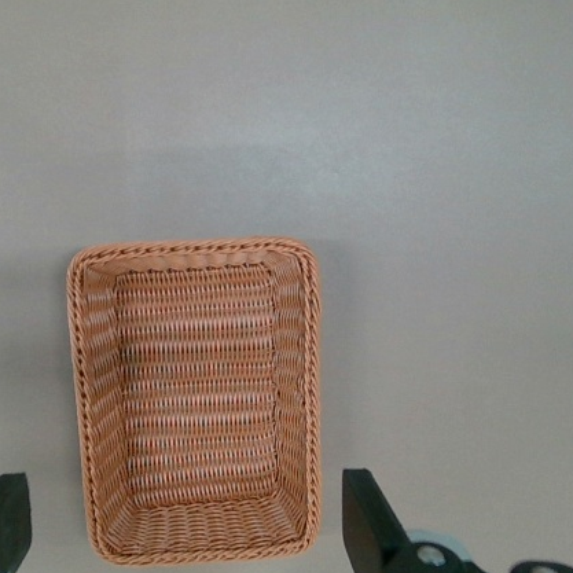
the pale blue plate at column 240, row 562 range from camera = not found
forward gap from the gripper tips along the gripper's axis to the basket at column 198, row 395 = 41.4 cm
